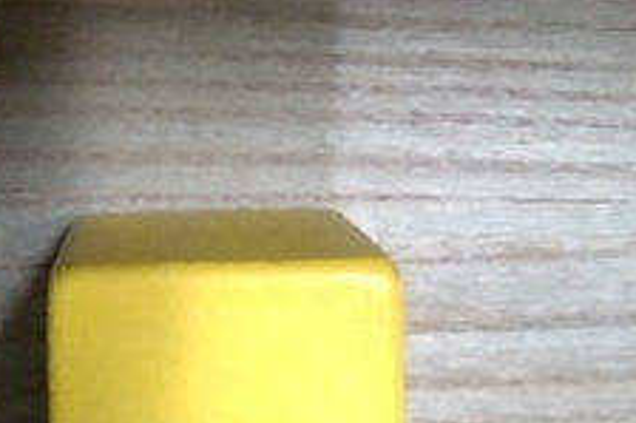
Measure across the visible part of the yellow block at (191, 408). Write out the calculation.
Actual size ≈ 4.8 cm
Edges: (52, 408), (401, 408)
Size in pixels = 401 - 52 = 349 px
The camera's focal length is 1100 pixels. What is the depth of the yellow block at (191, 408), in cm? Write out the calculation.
Distance from the camera = focal length · actual size / size in pixels = 1100 · 4.8 / 349 = 15.1 cm
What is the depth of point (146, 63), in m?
0.19
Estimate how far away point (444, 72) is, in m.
0.20
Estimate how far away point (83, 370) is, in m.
0.15
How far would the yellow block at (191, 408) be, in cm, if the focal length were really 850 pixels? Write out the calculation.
Distance from the camera = focal length · actual size / size in pixels = 850 · 4.8 / 349 = 11.7 cm
